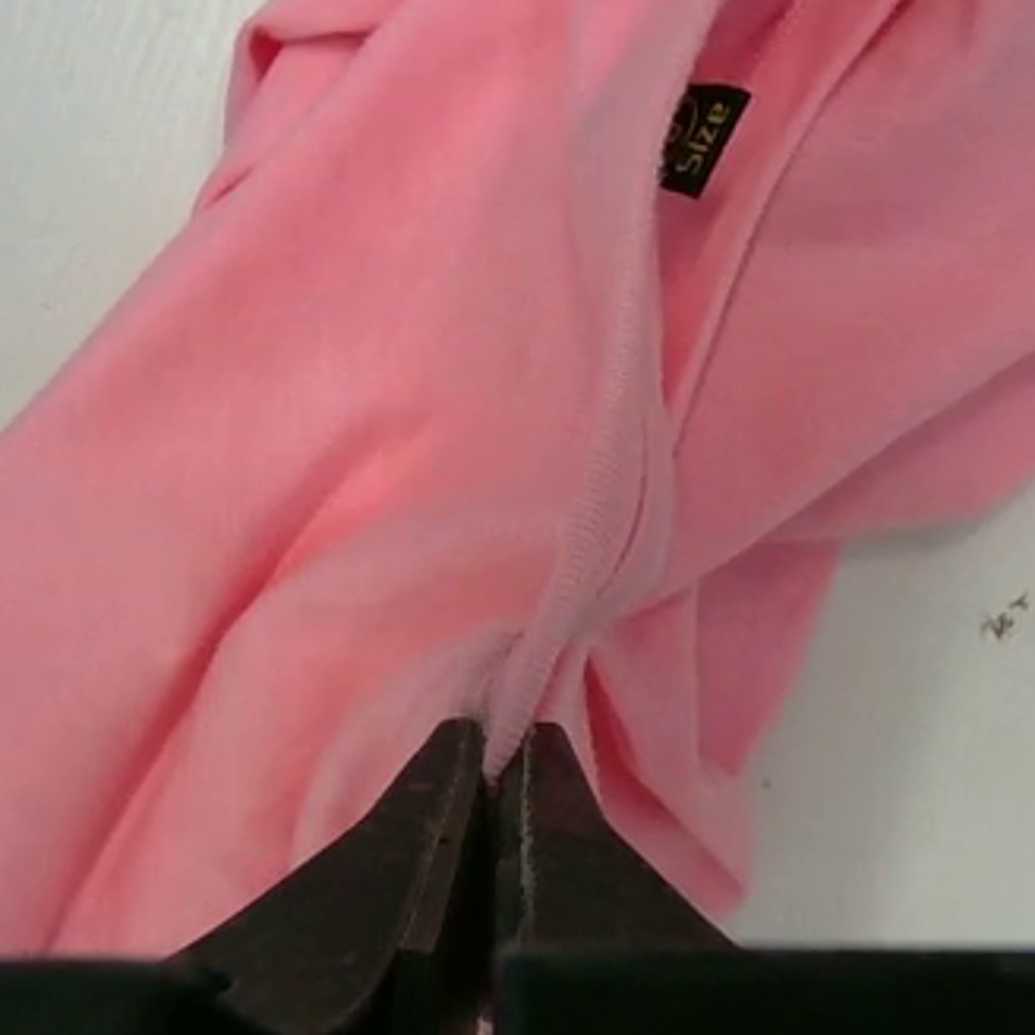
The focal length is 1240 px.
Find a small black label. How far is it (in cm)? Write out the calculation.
Position in the image: (698, 140)
Edges: (669, 192), (722, 87)
Apparent size = √((722 − 669)² + (192 − 87)²) = 118 px
Actual size ≈ 1.8 cm
Depth = focal length × actual size ÷ apparent size = 1240 × 1.8 ÷ 118 = 18.9 cm
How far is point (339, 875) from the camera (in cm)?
9.5
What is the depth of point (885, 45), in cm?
18.4
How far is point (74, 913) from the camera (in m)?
0.201
